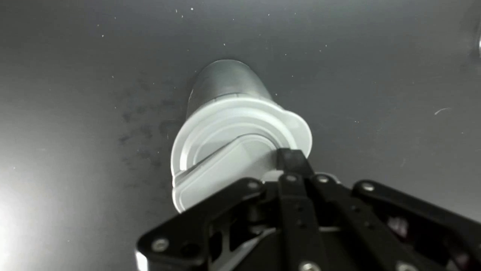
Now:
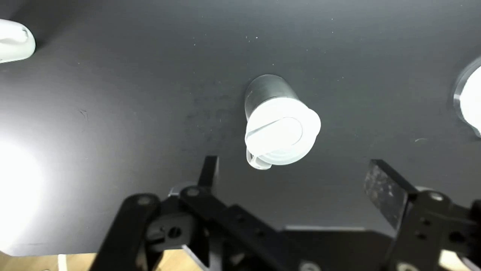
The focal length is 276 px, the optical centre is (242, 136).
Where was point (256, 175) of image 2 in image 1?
hidden
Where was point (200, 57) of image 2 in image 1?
[115, 51]
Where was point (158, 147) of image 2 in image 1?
[89, 189]
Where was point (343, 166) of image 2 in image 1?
[346, 165]
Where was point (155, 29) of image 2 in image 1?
[36, 22]
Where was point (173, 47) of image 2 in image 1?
[71, 44]
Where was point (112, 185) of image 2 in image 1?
[41, 251]
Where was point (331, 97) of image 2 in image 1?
[315, 76]
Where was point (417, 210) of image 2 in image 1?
on the gripper
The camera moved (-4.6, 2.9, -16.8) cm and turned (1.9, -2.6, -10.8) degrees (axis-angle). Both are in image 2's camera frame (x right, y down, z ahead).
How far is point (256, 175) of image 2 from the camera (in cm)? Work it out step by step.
In image 1: hidden, so can't triangulate
Estimated depth ~ 62.6 cm
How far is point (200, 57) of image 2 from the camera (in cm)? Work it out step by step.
In image 1: (115, 51)
Lens distortion: small
With the camera's turn undone = (115, 51) rotated by (-1.9, 2.6, 10.8) degrees = (148, 42)
Parallax in x = 148 - 200 = -52 px
Pixels from centre = 148 - 242 = -94 px
Depth = (focal length * move right - pixels from centre * move ahead) / parallax = (276 * (-4.6) - (-94) * (-16.8)) / (-52) = (-1269.6 - 1579.2) / (-52) = -2848.8 / (-52) = 54.8 cm
